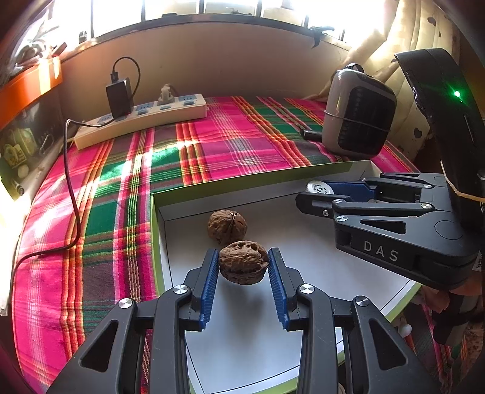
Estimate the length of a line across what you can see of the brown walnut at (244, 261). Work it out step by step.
Real size ≈ 2.8 cm
Opposite edges: (244, 240), (244, 284)
Size in the image = 284 - 240 = 44 px
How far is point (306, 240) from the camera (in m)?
0.152
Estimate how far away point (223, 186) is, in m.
0.146
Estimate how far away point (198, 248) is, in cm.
14.0
